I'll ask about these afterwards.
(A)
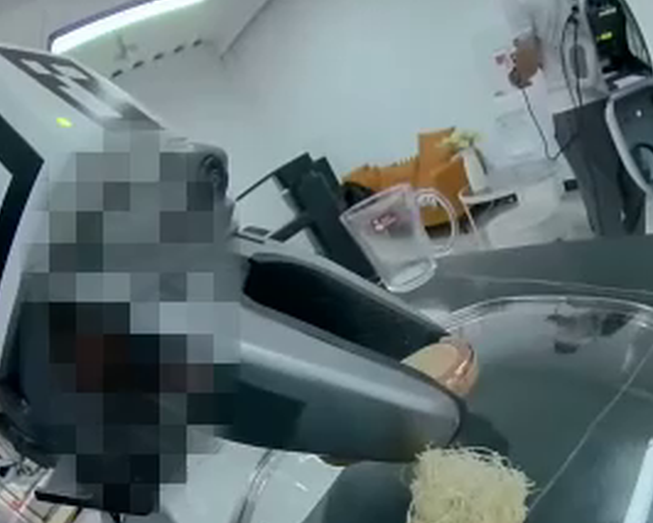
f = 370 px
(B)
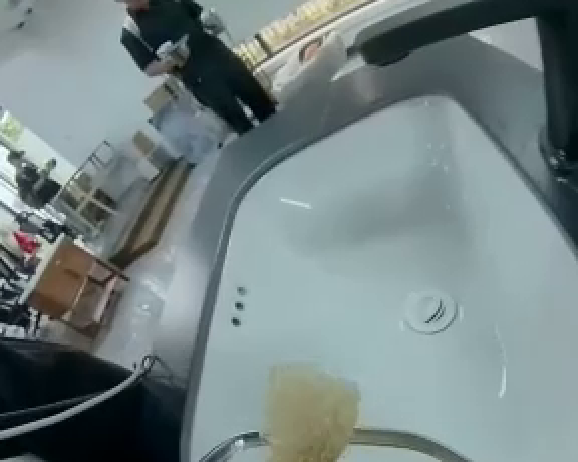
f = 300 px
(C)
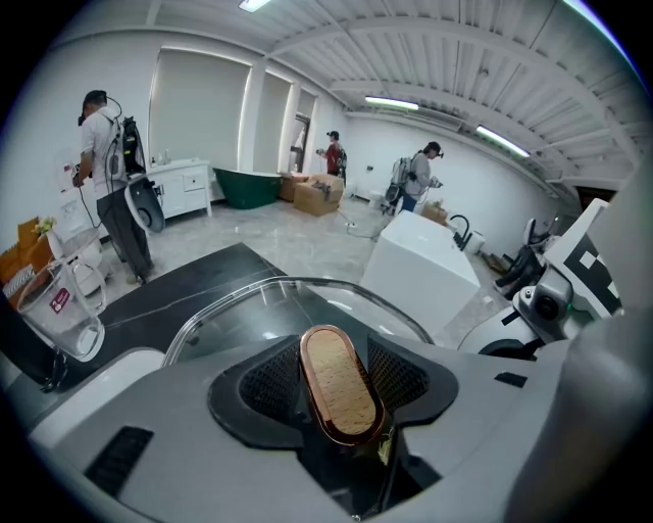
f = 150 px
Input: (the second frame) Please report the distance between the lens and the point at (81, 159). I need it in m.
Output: Roughly 4.14m from the viewpoint.
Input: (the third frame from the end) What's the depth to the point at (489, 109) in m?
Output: That's 2.83m.
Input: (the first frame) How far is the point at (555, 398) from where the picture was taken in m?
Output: Looks like 0.16m.
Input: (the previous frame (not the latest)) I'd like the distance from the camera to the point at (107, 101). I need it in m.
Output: It's roughly 3.77m from the lens.
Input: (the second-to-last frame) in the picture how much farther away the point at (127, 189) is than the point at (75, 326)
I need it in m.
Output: Depth difference is 1.72m.
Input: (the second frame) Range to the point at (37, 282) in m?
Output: It's 2.40m away.
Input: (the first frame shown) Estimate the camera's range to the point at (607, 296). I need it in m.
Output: Looks like 0.21m.
